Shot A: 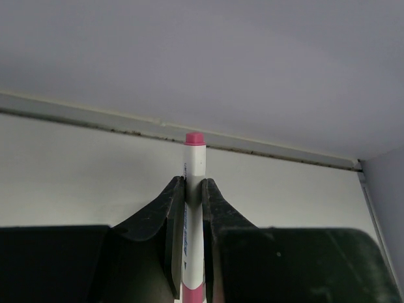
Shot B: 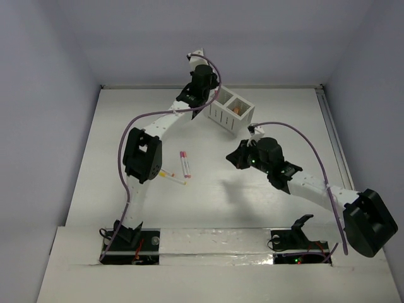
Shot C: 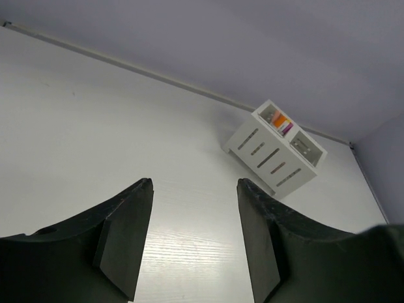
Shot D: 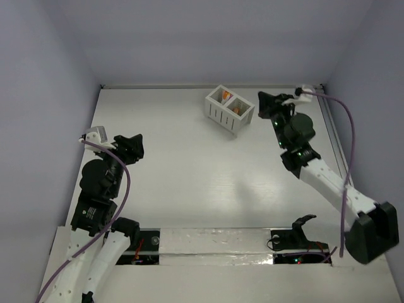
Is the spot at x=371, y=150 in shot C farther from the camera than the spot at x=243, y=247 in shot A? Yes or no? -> Yes.
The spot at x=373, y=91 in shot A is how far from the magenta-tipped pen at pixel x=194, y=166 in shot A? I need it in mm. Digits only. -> 391
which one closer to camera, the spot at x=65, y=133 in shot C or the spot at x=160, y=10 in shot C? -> spot at x=65, y=133 in shot C
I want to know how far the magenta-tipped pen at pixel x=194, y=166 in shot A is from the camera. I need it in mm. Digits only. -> 142
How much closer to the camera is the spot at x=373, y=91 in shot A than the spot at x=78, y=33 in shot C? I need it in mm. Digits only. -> 211
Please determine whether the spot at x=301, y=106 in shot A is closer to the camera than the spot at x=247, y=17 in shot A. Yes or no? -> No.
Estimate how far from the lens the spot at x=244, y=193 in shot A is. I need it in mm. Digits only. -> 445
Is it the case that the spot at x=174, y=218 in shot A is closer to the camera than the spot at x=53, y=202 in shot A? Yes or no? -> Yes.
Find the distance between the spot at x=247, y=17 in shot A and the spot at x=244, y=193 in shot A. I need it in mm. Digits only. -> 279
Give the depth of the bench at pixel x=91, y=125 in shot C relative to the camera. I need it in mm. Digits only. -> 501
